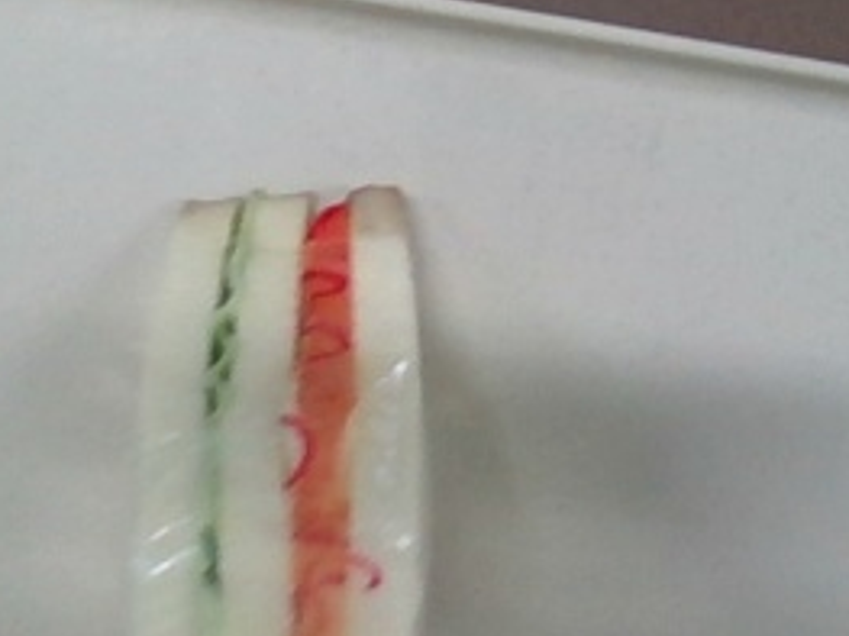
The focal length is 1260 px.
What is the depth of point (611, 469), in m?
0.280
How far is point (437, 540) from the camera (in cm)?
28.0
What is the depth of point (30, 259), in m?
0.258
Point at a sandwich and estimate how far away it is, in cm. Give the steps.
Position in the image: (279, 592)
Endpoints: (129, 607), (422, 618)
Apparent span = √((422 − 129)² + (618 − 607)²) = 293 px
Actual span ≈ 4.6 cm
Distance = focal length × actual span / apparent span = 1260 × 4.6 / 293 = 19.8 cm
